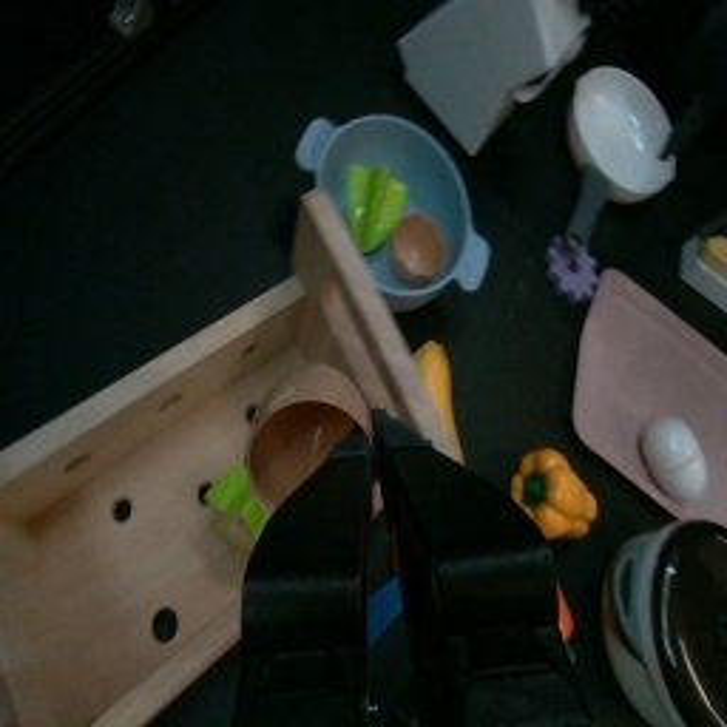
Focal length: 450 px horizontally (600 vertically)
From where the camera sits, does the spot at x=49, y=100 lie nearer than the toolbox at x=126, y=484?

no

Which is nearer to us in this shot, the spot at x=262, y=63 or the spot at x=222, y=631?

the spot at x=222, y=631

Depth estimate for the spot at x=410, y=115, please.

approx. 48.7 cm

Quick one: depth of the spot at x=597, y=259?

approx. 49.4 cm

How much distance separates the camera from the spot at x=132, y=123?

approx. 41.4 cm

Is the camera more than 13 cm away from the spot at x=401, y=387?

yes

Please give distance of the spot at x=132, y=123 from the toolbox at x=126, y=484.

approx. 25.7 cm

